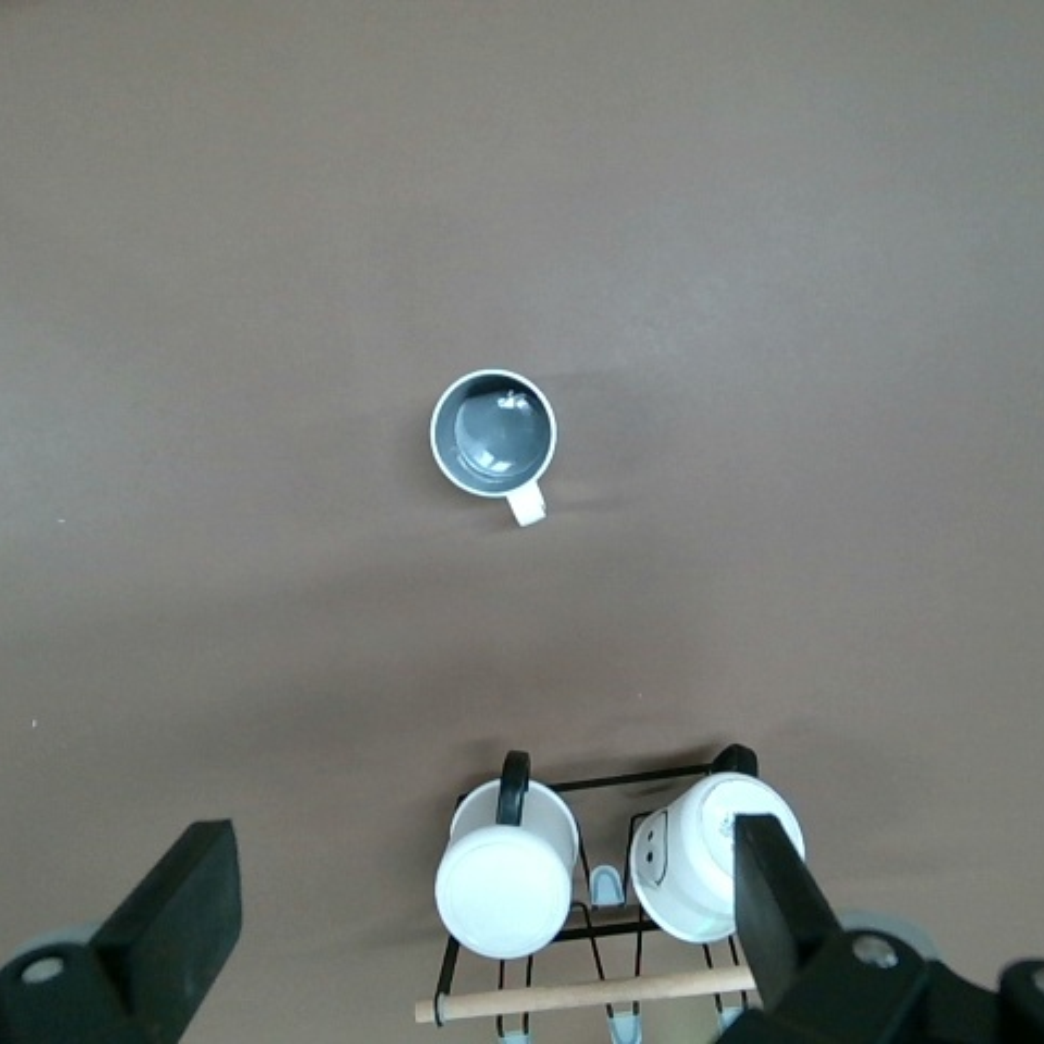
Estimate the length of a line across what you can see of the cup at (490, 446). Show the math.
Real span ≈ 9.0 cm
Edges: (483, 497), (503, 370)
Apparent span = √((503 - 483)² + (497 - 370)²) = 129 px
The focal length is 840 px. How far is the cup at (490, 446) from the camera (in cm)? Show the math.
Depth = focal length · real span / apparent span = 840 · 9.0 / 129 = 58.6 cm
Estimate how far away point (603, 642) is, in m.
0.657
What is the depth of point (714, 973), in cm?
53.0
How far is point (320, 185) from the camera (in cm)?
61.8
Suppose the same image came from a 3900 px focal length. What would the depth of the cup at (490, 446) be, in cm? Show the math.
Depth = focal length · real span / apparent span = 3900 · 9.0 / 129 = 272.1 cm
